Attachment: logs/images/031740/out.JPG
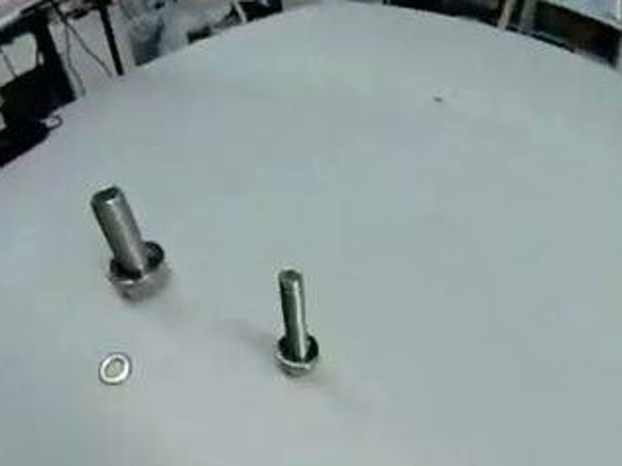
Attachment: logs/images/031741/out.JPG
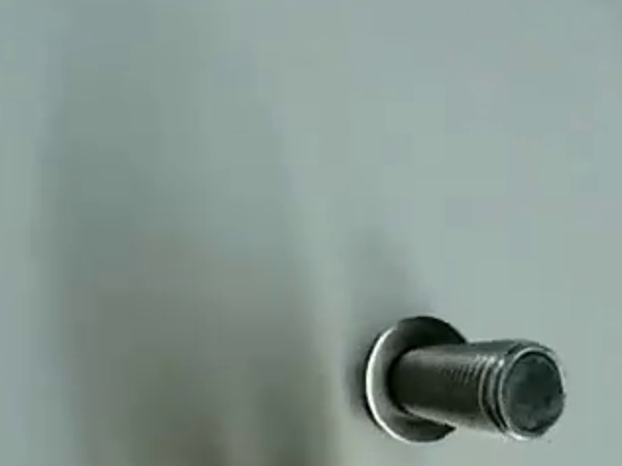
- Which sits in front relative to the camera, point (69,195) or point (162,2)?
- Point (69,195) is nearer.
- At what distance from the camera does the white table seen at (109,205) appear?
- Roughly 0.125m from the viewpoint.
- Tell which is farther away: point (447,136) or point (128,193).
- That would be point (447,136).
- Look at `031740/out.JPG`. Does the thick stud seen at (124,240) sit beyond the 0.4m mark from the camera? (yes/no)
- No.
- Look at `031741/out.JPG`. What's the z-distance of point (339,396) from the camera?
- 0.119m.
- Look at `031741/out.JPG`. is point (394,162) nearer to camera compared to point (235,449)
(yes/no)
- No.
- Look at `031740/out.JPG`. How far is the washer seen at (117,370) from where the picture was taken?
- Looks like 0.190m.
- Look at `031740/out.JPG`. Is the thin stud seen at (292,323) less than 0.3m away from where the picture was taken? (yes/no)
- Yes.
